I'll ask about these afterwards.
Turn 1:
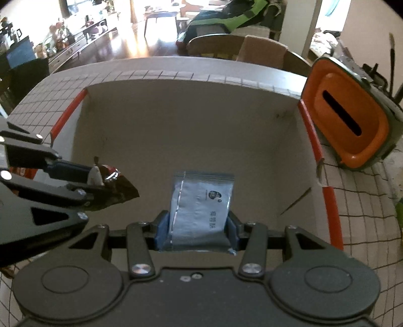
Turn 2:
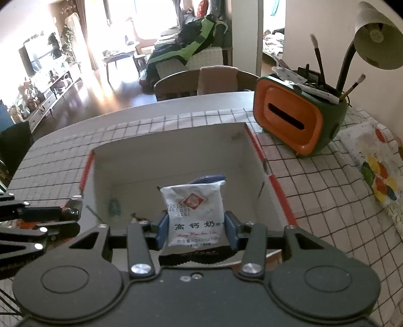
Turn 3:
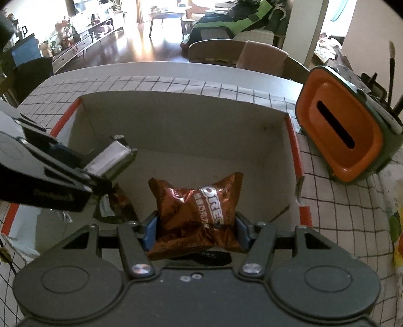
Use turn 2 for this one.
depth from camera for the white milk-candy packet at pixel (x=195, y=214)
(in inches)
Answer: 5 inches
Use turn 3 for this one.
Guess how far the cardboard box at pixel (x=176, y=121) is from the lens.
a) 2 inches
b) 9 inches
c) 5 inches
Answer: b
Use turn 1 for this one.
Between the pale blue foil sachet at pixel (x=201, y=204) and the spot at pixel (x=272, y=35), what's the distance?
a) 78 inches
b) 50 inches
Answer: a
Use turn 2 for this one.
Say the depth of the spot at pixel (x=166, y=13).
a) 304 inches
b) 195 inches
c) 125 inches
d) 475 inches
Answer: c
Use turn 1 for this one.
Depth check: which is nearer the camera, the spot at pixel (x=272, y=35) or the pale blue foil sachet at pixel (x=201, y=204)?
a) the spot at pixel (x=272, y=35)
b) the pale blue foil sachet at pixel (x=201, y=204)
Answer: b
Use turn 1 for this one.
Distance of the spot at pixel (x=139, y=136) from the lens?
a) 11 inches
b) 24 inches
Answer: a
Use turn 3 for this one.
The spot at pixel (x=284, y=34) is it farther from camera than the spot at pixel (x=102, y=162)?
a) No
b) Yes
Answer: b
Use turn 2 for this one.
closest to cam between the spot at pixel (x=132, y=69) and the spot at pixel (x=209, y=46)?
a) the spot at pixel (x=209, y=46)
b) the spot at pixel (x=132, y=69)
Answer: a
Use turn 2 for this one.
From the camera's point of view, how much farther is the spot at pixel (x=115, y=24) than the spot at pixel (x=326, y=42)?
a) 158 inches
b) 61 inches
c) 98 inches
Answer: c
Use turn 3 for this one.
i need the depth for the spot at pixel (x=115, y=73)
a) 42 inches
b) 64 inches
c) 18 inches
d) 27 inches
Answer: c
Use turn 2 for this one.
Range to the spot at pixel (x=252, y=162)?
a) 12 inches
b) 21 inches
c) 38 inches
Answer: a
